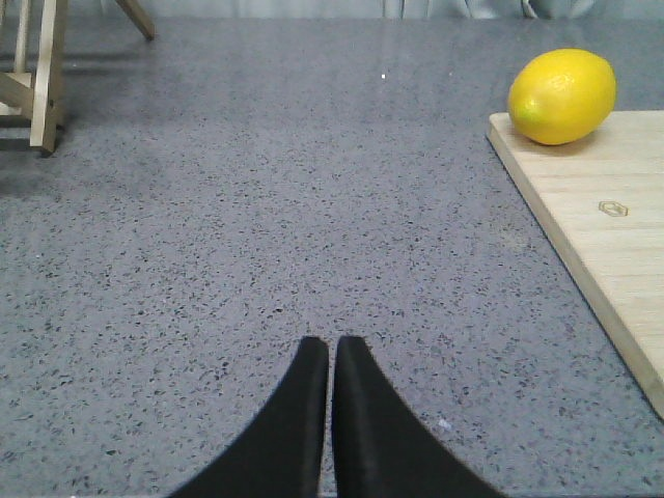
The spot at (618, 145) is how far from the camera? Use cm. About 38.6 centimeters
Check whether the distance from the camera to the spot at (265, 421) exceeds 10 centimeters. No
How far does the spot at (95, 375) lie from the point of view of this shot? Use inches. About 9.6 inches
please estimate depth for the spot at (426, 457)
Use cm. About 7.0 centimeters
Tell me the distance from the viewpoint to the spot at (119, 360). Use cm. About 25.1 centimeters
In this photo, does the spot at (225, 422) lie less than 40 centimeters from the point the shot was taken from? Yes
